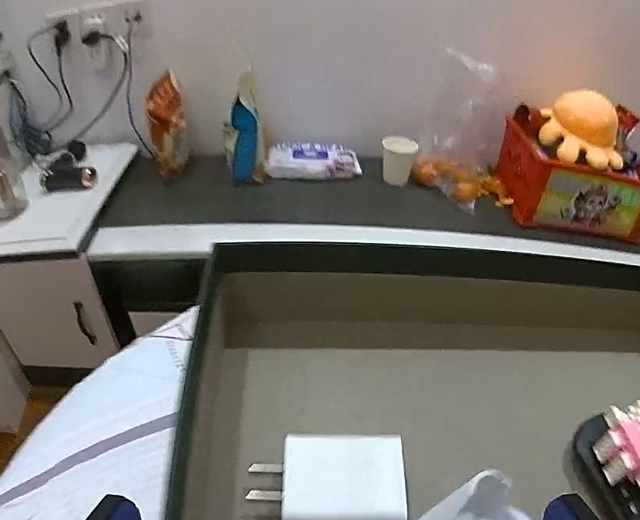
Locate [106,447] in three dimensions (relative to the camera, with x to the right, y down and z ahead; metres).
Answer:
(-0.105, 0.086, 0.205)

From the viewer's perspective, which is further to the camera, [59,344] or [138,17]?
[59,344]

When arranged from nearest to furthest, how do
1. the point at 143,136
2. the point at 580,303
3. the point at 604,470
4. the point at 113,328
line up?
1. the point at 604,470
2. the point at 580,303
3. the point at 113,328
4. the point at 143,136

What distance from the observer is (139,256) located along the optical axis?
0.815 meters

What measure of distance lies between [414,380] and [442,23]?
0.879m

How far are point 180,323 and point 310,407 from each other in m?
0.098

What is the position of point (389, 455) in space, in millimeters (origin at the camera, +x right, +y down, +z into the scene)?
(29, 79, 184)

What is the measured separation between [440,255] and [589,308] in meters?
0.104

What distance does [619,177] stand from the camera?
0.835 m

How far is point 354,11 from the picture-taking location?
0.888m

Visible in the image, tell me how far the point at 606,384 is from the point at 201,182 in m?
0.883

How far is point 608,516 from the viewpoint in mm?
174

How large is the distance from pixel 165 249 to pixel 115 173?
272mm

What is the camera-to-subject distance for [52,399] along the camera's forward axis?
1.024 meters

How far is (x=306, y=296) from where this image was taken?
0.250 meters

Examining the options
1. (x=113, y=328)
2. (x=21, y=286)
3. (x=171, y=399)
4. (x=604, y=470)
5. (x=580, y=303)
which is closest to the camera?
(x=604, y=470)

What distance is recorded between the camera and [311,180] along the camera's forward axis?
0.999m

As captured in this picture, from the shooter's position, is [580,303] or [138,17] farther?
[138,17]

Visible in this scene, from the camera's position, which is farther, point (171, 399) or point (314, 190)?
point (314, 190)

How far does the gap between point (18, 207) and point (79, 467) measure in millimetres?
851

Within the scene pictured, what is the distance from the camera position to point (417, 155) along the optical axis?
3.231 ft

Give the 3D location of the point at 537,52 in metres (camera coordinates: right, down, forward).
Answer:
(0.456, -0.472, 0.910)

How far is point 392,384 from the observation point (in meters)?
0.240
